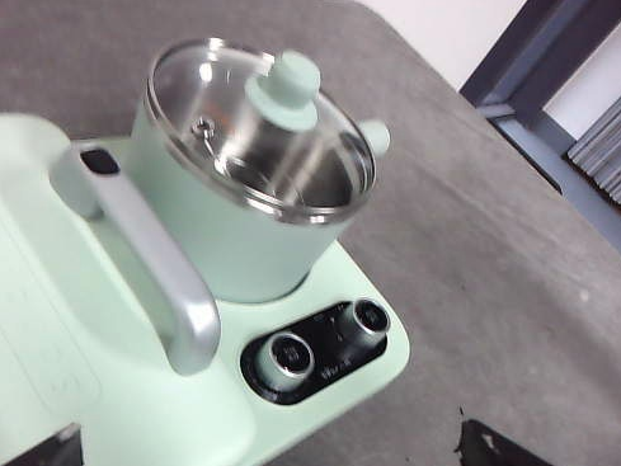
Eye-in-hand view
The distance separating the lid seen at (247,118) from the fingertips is 11in.
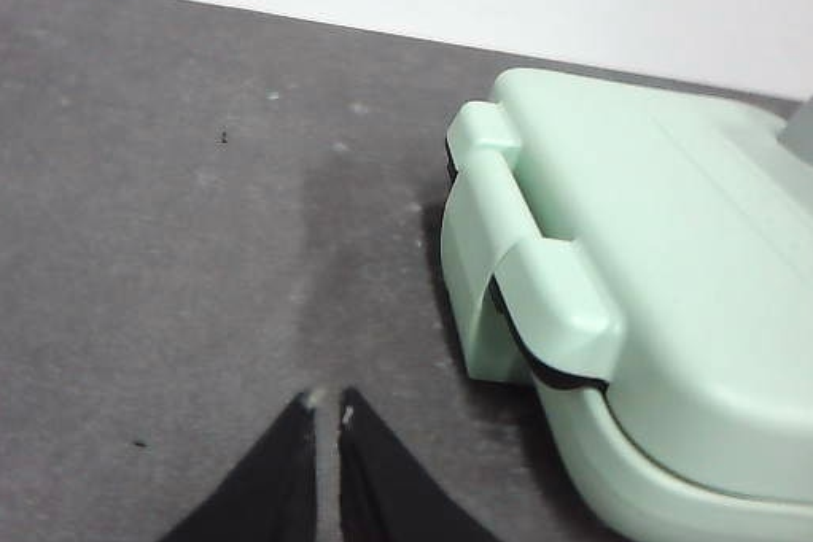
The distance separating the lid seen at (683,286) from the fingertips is 6in.
